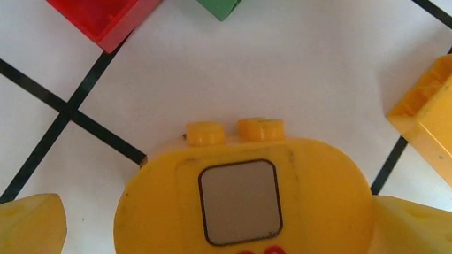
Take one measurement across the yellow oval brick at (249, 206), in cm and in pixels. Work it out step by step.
Real span ≈ 5.9 cm
Opposite edges: (118, 206), (371, 206)
Span in pixels = 371 - 118 = 253 px
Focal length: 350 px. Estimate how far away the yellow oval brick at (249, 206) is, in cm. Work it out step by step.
Depth = focal length * real span / span in pixels = 350 * 5.9 / 253 = 8.2 cm
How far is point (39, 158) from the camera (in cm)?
10.9
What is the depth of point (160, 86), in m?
0.11
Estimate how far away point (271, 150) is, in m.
0.08
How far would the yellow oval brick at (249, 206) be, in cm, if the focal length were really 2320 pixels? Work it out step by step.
Depth = focal length * real span / span in pixels = 2320 * 5.9 / 253 = 54.1 cm
